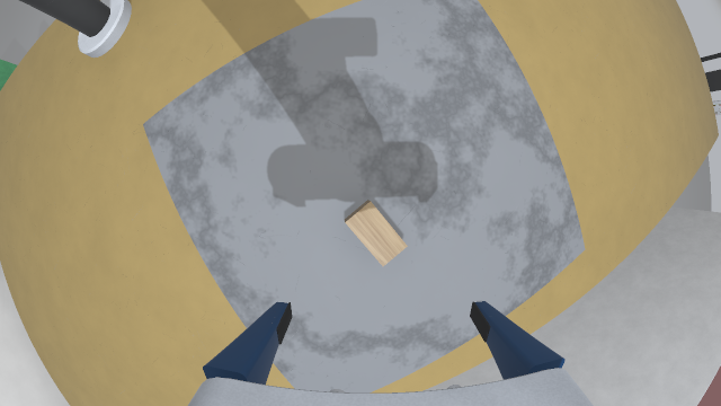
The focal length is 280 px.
<question>depth from camera for the block @ 375,232</question>
<answer>Around 0.236 meters.</answer>
<question>For point 623,314 and point 633,77, which is farther from the camera?</question>
<answer>Point 623,314, it's more distant.</answer>
<question>How far off is point 183,43 from the block @ 375,232?</question>
<answer>Close to 0.285 meters.</answer>
<question>What depth would a depth sensor at the camera report for point 183,43?</question>
<answer>I'd estimate 0.225 meters.</answer>
